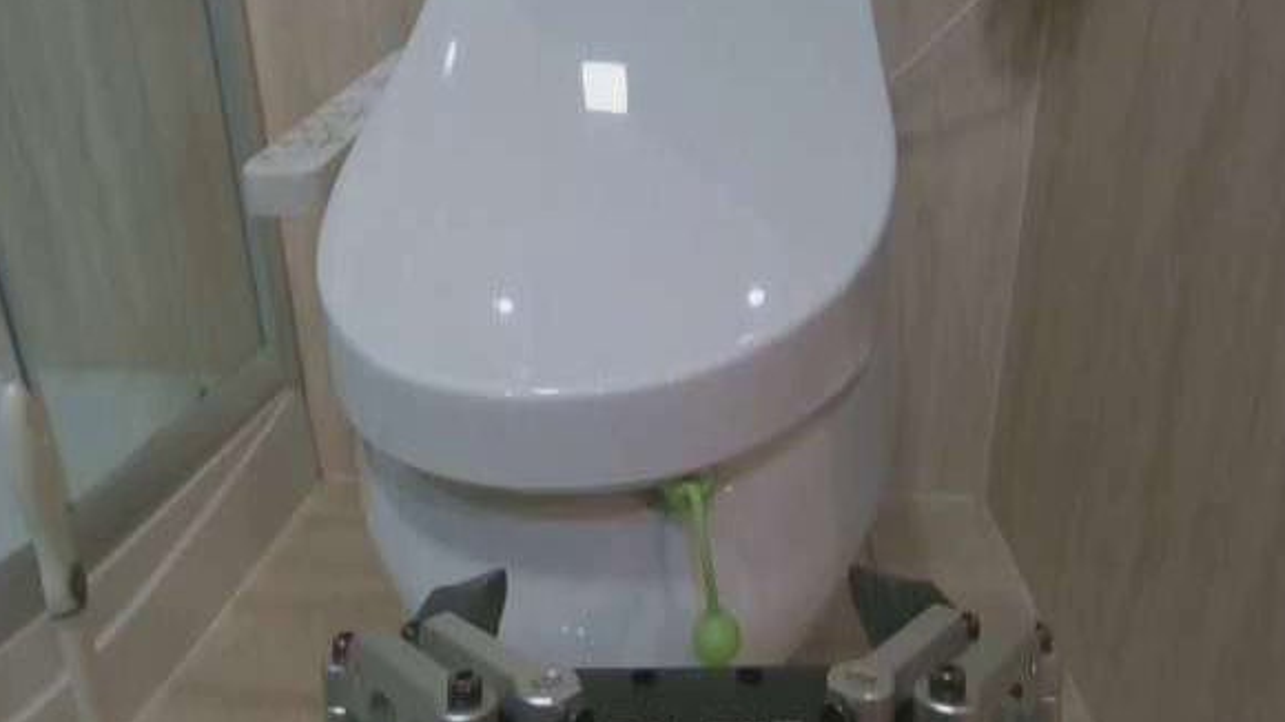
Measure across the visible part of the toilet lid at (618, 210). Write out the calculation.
Actual size ≈ 31.9 cm
Edge pixels: (324, 223), (888, 199)
Apparent size = √((888 − 324)² + (223 − 199)²) = 565 px
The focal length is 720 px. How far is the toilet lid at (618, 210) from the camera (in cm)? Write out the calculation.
Distance from the camera = focal length × actual size ÷ apparent size = 720 × 31.9 ÷ 565 = 40.7 cm
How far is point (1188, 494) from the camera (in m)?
0.61
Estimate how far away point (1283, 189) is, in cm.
50.6
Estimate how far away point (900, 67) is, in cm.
88.6
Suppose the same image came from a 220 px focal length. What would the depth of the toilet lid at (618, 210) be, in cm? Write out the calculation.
Distance from the camera = focal length × actual size ÷ apparent size = 220 × 31.9 ÷ 565 = 12.4 cm
